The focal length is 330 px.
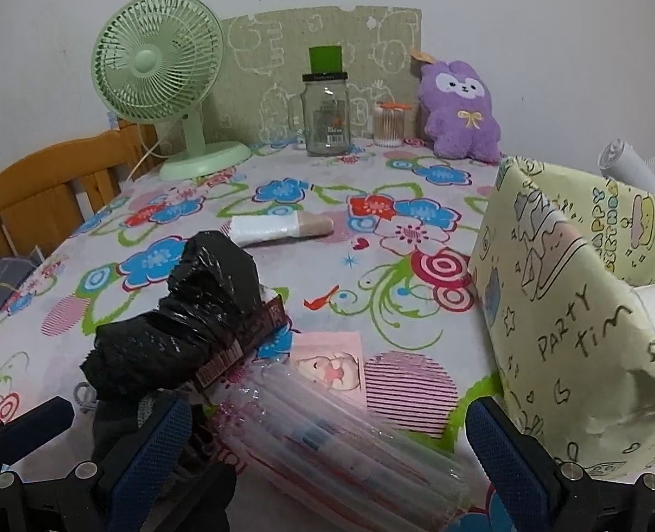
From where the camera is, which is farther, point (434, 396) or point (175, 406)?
point (434, 396)

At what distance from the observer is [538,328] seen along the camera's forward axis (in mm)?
115

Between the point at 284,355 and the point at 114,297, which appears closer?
the point at 284,355

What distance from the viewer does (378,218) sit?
1.070ft

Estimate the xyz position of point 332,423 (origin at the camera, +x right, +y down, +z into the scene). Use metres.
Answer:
(0.002, 0.061, 0.120)

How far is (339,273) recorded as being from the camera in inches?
10.02

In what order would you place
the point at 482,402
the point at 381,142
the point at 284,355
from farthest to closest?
1. the point at 381,142
2. the point at 284,355
3. the point at 482,402

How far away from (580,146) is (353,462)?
86.1 centimetres

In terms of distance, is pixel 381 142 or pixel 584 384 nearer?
pixel 584 384

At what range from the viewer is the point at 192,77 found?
0.402 m

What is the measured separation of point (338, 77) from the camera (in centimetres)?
46.6

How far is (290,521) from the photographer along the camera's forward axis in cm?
10.9

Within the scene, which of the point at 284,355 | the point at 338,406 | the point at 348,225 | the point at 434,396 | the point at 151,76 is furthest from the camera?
the point at 151,76

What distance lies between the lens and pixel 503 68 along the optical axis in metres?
0.538

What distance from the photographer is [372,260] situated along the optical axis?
268 mm

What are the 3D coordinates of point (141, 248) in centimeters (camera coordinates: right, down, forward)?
(-19.9, -2.3, 32.0)

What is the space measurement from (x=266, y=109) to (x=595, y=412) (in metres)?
0.695

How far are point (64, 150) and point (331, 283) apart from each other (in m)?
0.811

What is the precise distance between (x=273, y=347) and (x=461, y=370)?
112mm

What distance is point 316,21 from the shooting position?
521 millimetres

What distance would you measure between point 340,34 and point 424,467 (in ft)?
2.231

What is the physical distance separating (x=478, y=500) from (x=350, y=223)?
0.262 meters

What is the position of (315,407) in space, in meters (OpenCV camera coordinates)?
(-0.005, 0.057, 0.126)
